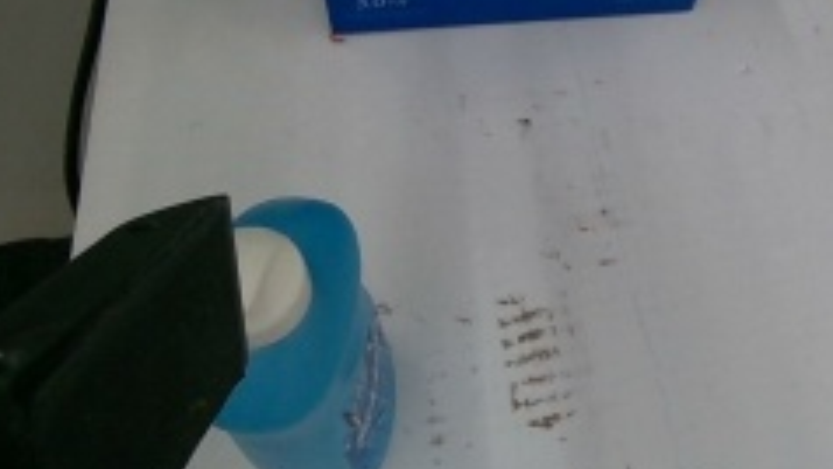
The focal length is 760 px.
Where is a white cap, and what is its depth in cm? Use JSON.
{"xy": [271, 260], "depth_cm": 20.9}
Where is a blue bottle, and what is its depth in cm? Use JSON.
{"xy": [306, 418], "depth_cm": 23.5}
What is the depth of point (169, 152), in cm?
44.4
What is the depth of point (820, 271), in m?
0.438
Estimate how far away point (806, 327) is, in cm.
41.9
